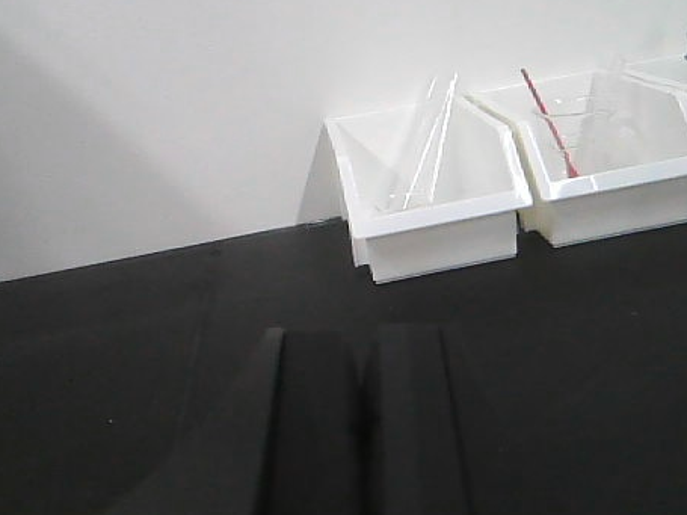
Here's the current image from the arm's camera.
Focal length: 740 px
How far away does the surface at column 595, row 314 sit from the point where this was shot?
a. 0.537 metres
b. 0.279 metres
a
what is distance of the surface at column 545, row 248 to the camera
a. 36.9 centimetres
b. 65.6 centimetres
b
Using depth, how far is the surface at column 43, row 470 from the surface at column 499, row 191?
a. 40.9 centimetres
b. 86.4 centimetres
a
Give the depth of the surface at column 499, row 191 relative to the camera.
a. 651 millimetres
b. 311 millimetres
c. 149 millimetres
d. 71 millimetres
a
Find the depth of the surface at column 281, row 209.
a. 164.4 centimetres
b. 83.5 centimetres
b
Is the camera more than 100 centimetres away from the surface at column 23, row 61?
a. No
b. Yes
a
